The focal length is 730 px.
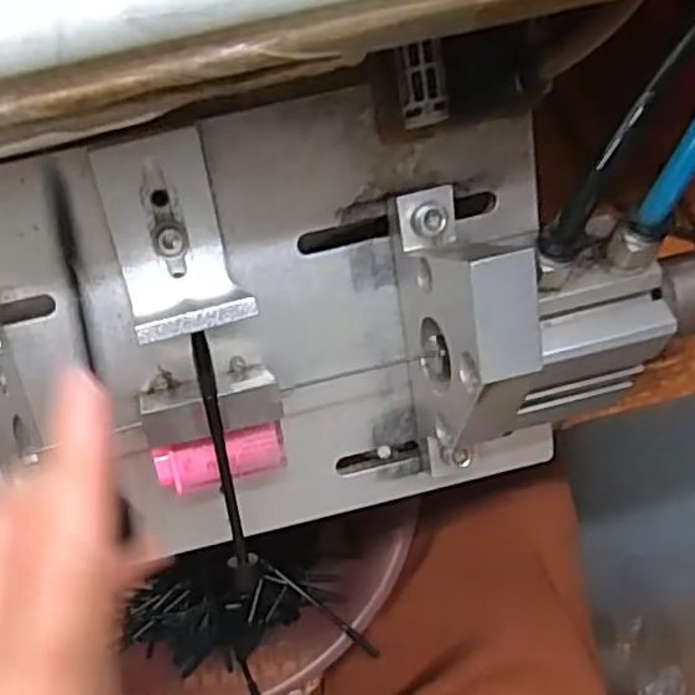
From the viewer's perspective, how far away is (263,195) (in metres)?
0.276

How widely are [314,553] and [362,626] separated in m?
0.073

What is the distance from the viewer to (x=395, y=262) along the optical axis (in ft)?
0.957

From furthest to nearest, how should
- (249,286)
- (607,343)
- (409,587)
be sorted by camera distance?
(409,587), (249,286), (607,343)

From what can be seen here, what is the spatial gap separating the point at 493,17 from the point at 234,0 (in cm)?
6.8

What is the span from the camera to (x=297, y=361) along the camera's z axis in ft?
0.952

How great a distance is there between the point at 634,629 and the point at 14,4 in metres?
0.770

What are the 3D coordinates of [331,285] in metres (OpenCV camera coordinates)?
(-0.009, -0.022, 0.288)

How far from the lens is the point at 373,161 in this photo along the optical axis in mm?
284

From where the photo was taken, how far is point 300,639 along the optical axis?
53.8 cm

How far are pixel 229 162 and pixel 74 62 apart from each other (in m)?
0.094

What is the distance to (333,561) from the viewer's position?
54.4 cm

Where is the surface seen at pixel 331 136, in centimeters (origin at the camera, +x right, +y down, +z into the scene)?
(-0.9, -7.3, 27.9)

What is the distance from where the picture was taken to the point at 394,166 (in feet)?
0.940

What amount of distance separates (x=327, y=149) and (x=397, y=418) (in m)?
0.105

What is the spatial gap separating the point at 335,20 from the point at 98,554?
5.44 inches

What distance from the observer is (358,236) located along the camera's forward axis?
0.950 feet

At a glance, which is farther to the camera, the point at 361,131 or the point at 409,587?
the point at 409,587

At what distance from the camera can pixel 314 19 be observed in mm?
190

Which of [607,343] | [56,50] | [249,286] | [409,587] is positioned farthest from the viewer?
[409,587]

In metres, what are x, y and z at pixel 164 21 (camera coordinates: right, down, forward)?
(-0.043, -0.072, 0.175)

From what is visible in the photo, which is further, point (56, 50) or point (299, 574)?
point (299, 574)
